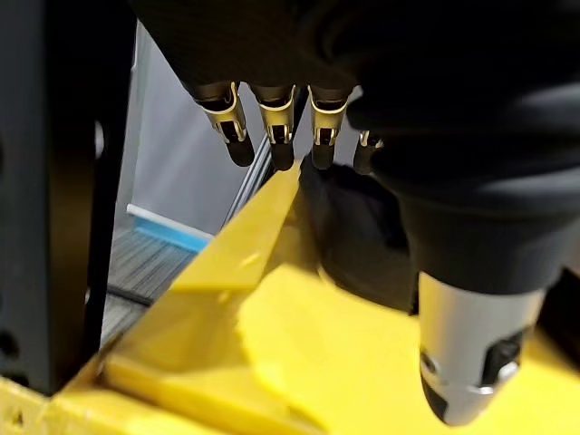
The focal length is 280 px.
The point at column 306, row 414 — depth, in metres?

Around 0.119 metres

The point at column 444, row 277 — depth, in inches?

Around 2.5 inches

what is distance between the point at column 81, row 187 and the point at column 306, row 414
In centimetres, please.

Around 12.3 centimetres

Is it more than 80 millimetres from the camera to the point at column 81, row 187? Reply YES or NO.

YES

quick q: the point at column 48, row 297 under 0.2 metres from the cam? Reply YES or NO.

YES

